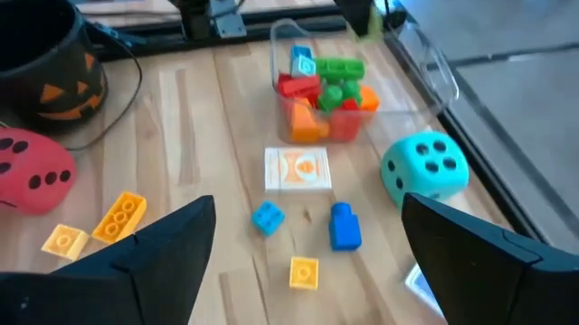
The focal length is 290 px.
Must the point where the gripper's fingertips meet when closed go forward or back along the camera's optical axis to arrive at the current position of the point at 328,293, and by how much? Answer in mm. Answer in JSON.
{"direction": "forward", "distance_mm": 241}

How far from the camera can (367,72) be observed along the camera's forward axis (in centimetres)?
56.1

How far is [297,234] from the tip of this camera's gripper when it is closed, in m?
0.29

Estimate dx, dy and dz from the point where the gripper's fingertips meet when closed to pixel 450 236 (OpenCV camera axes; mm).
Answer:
(34, 3, -28)

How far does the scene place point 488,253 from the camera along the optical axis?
0.07m

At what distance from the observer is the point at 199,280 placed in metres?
0.09

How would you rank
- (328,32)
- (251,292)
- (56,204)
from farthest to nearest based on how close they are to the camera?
1. (328,32)
2. (56,204)
3. (251,292)

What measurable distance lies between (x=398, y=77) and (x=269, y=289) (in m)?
0.44

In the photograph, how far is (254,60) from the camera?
556 millimetres

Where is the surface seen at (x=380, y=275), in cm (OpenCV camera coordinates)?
(11.5, 14.4, 36.5)

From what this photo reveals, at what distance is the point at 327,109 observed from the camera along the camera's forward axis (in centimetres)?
43.4

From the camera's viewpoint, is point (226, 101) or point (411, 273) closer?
point (411, 273)

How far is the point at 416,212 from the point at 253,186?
0.33 meters

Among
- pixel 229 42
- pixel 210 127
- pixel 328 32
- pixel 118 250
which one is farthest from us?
pixel 328 32

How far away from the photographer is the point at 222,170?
427 mm

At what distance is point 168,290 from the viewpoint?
0.235 feet

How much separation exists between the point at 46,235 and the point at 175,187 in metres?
0.16

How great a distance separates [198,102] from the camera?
1.614 ft

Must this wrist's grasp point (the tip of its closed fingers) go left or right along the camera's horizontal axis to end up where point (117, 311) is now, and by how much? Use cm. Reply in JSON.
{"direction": "left", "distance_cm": 4.2}

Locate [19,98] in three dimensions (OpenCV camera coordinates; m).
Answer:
(-0.319, -0.073, 0.347)

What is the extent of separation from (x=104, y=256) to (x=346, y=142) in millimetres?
425

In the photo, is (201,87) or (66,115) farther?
(201,87)

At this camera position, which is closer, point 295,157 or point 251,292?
point 251,292

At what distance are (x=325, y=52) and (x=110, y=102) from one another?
1.299ft

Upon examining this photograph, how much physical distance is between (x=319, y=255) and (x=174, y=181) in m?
0.22

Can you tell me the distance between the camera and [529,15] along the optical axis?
2338 millimetres

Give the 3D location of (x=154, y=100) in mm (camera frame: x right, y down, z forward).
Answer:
(-222, -99, 487)
